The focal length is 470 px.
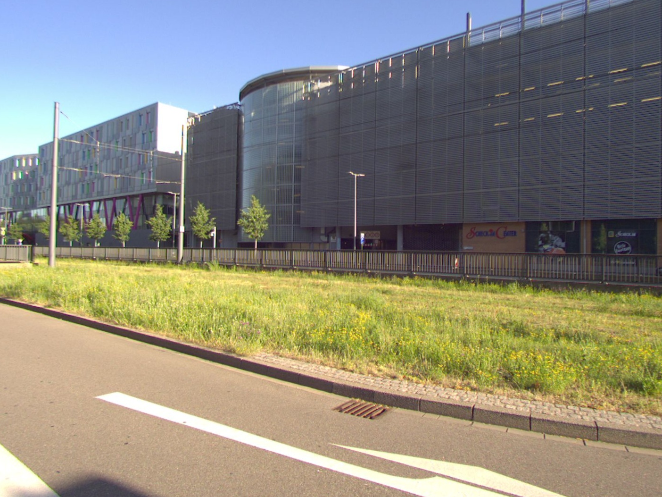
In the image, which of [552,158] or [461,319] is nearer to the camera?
[461,319]

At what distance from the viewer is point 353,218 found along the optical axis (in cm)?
5587

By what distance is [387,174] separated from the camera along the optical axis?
174ft

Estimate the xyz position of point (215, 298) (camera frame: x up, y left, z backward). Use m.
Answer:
(-1.29, 3.13, -12.60)

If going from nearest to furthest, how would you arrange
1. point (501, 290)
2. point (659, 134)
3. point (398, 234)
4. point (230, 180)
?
point (501, 290) < point (659, 134) < point (398, 234) < point (230, 180)

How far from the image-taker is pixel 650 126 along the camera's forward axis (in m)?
37.7

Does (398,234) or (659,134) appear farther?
(398,234)

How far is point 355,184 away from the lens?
183 feet

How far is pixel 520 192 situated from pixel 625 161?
27.3ft

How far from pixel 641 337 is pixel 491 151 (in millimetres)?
40513

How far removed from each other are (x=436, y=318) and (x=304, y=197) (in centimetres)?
5241

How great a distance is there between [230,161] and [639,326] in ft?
229

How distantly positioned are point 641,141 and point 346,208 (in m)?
29.5

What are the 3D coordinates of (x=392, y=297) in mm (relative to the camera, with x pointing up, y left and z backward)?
(-1502, -1928, -14937)

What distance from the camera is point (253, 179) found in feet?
217

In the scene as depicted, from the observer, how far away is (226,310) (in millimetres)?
10055

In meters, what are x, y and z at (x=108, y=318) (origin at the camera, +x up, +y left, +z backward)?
(-1.35, 4.43, -9.25)

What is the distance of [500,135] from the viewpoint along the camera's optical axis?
45193 millimetres

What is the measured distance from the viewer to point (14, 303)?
38.3 feet

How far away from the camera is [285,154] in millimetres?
62900

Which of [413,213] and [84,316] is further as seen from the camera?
[413,213]

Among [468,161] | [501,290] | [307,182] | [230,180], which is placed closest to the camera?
[501,290]

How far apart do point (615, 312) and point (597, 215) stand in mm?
31723
